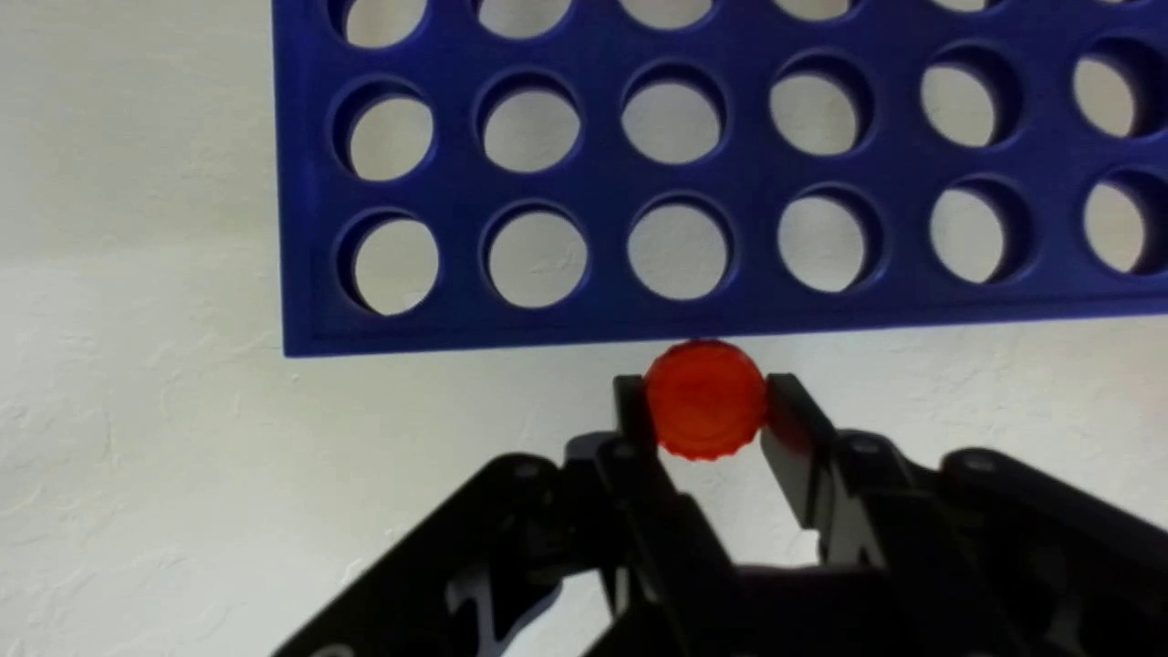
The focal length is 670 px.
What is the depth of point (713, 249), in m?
0.315
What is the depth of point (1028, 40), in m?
0.157
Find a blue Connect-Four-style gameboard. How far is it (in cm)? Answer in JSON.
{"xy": [598, 57], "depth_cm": 16.0}
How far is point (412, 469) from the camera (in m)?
0.292
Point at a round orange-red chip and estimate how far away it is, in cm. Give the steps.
Pixel: (703, 377)
Opposite edges: (691, 342), (723, 455)
Span in the image = √((723 - 691)² + (455 - 342)²) = 117 px
Real span ≈ 2.8 cm
Distance = focal length × real span / span in the image = 670 × 2.8 / 117 = 16.0 cm
